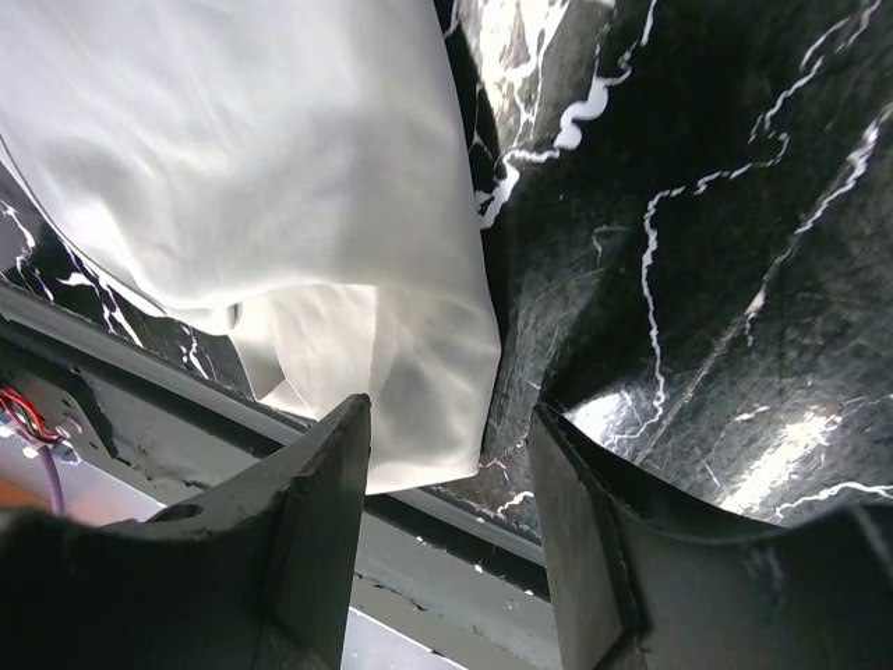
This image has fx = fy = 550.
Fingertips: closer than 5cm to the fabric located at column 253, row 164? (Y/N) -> N
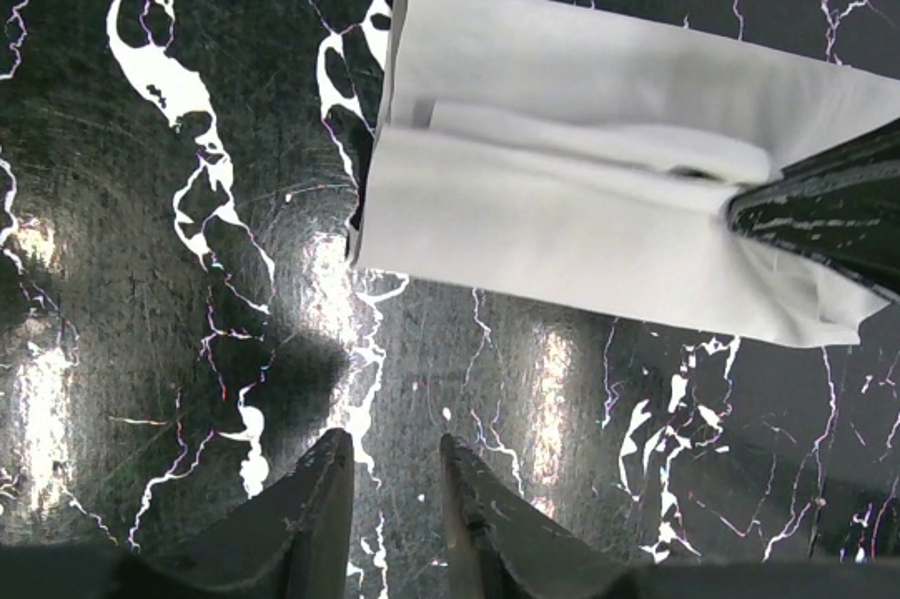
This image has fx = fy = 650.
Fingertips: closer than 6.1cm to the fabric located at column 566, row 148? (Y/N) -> N
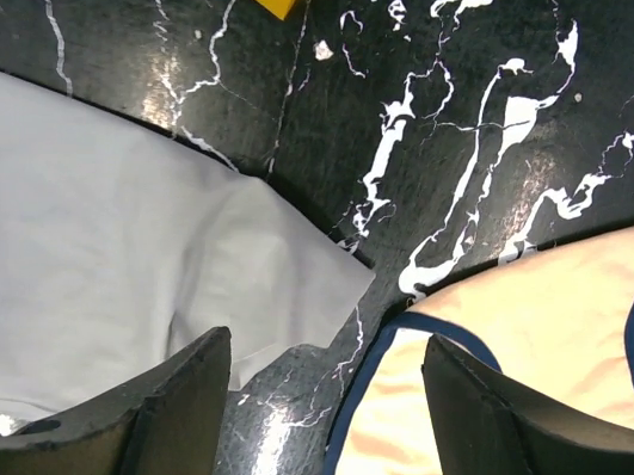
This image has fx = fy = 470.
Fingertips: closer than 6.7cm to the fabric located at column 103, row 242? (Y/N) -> N
